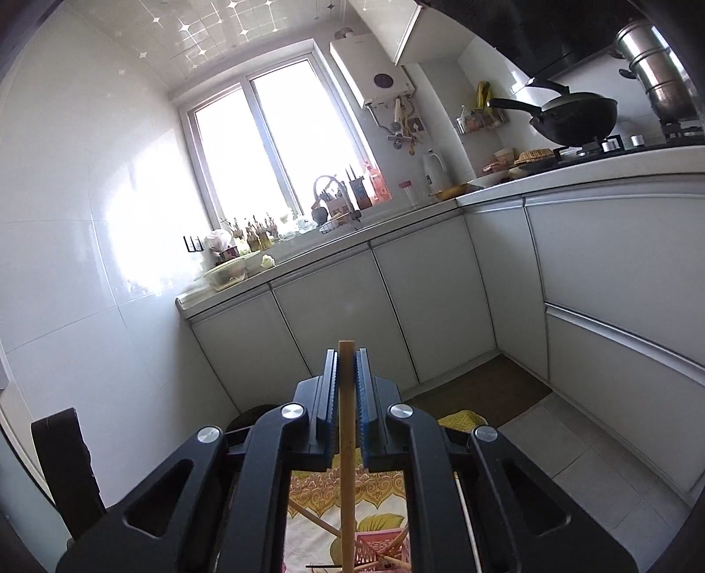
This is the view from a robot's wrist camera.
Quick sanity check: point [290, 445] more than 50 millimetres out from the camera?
yes
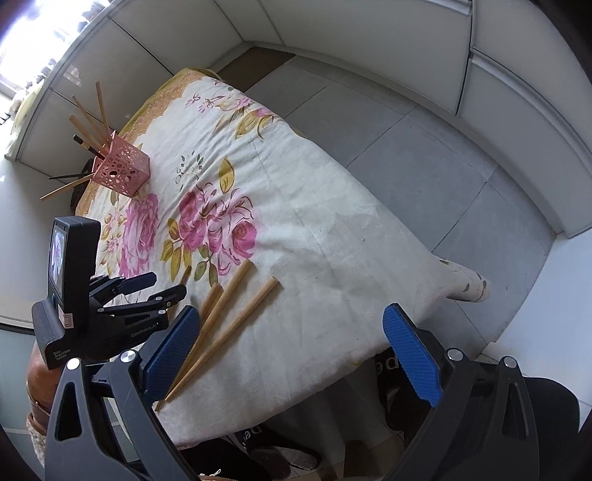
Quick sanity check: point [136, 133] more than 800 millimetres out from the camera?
no
